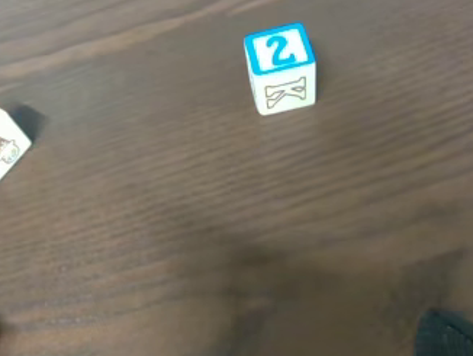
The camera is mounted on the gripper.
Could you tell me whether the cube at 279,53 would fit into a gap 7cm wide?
Yes.

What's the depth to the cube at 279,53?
Roughly 0.224m.

